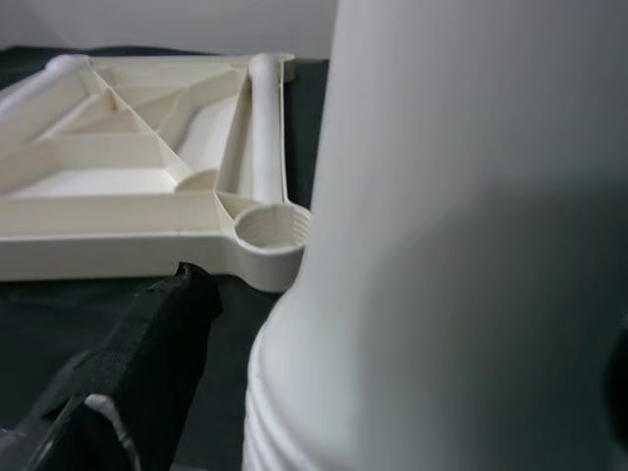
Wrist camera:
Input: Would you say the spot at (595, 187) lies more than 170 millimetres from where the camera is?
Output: No.
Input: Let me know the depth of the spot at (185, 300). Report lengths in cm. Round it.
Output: 8
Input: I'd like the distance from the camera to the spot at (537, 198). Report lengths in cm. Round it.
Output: 10
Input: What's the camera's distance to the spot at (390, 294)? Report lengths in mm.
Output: 87
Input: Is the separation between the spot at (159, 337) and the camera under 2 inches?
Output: No.
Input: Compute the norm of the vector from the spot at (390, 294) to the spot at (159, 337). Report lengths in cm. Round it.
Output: 5
